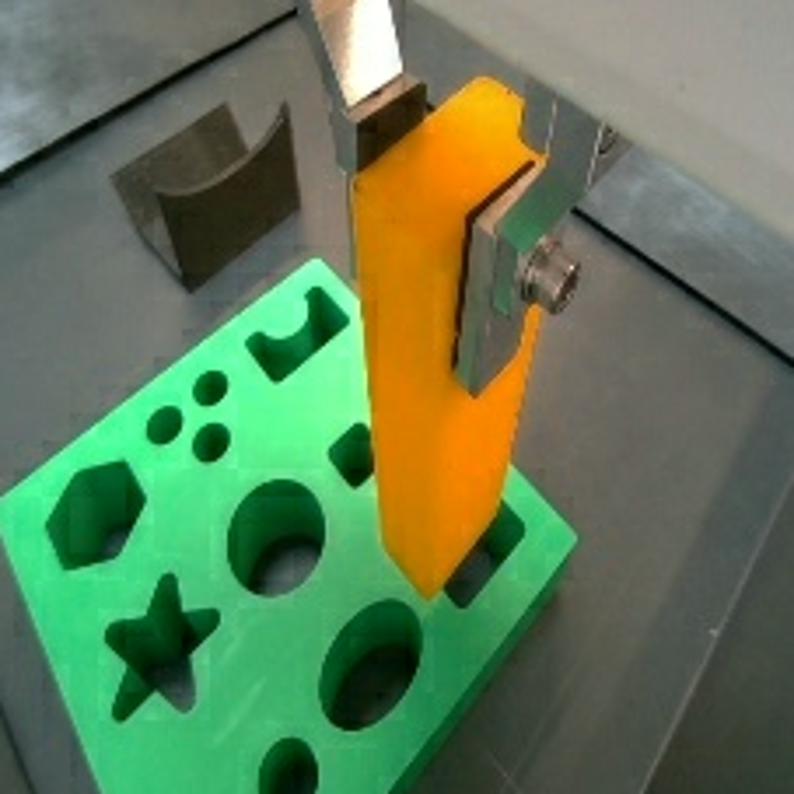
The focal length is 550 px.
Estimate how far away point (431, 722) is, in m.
0.248
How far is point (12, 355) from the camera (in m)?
0.419
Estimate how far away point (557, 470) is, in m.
0.366
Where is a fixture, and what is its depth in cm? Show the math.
Location: (211, 194)
Edges: (145, 237), (291, 140)
Span in the image = sqrt((291 - 145)^2 + (237 - 140)^2) = 175 px
Physical span ≈ 14.2 cm
Distance from the camera = focal length * physical span / span in the image = 550 * 14.2 / 175 = 44.6 cm
